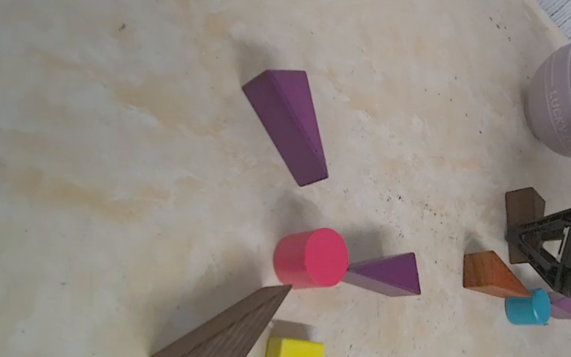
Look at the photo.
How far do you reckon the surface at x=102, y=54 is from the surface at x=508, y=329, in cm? Approximately 35.9 centimeters
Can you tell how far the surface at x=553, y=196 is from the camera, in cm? Approximately 48.6 centimeters
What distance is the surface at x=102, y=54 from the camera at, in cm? Approximately 25.2 centimeters
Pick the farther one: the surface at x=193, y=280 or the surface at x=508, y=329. The surface at x=508, y=329
